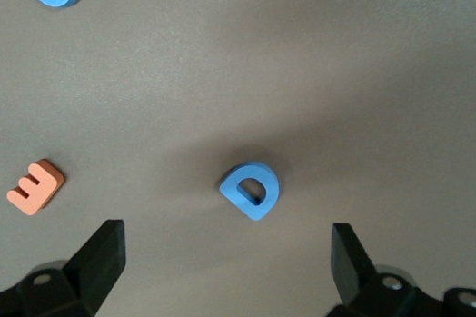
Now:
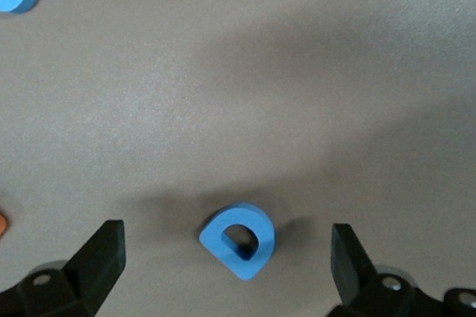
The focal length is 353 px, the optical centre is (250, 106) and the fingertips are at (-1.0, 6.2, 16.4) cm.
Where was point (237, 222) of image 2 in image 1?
[249, 176]
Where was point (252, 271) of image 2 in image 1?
[262, 213]
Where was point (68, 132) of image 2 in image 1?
[110, 105]
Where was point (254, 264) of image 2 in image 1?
[263, 208]
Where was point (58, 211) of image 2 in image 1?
[105, 168]
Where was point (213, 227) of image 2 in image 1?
[230, 180]
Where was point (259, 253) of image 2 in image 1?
[267, 200]
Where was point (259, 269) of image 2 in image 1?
[267, 211]
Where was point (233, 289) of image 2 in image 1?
[246, 227]
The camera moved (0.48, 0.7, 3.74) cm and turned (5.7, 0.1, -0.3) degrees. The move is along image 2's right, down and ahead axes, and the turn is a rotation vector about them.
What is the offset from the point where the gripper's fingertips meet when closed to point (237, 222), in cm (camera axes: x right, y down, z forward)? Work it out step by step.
In image 1: (249, 176)
Lens distortion: small
Without the rotation = (249, 176) rotated by (-5.7, -0.1, 0.3) degrees = (248, 213)
Shift in x = 248 - 237 = 11 px
Pixels from centre = 248 - 250 = -2 px
Depth = (focal length * move right - pixels from centre * move ahead) / shift = (353 * 0.48 - (-2) * 3.74) / 11 = (169.44 - (-7.48)) / 11 = 176.92 / 11 = 16.1 cm
Right of the camera = (x - centre x) * depth / focal length = (237 - 250) * 16.1 / 353 = -0.6 cm
Down from the camera = (y - centre y) * depth / focal length = (222 - 106) * 16.1 / 353 = 5.3 cm
Offset = (right, down, depth) - fingertips = (-0.6, 5.3, 16.1) - (-1.0, 6.2, 16.4) = (0.4, -0.9, -0.3) cm
Between the fingers? yes
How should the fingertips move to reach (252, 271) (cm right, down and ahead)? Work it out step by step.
In image 1: (262, 213)
Lens distortion: small
Without the rotation = (262, 213) rotated by (-5.7, -0.1, 0.3) degrees = (261, 253)
Shift in y = 253 - 271 = -18 px
Pixels from centre = 253 - 106 = 147 px
Depth = (focal length * move down - pixels from centre * move ahead) / shift = (353 * 0.7 - 147 * 3.74) / (-18) = (247.1 - 549.78) / (-18) = -302.68 / (-18) = 16.8 cm
Right of the camera = (x - centre x) * depth / focal length = (252 - 250) * 16.8 / 353 = 0.1 cm
Down from the camera = (y - centre y) * depth / focal length = (271 - 106) * 16.8 / 353 = 7.9 cm
Offset = (right, down, depth) - fingertips = (0.1, 7.9, 16.8) - (-1.0, 6.2, 16.4) = (1.1, 1.7, 0.4) cm
Between the fingers? maybe
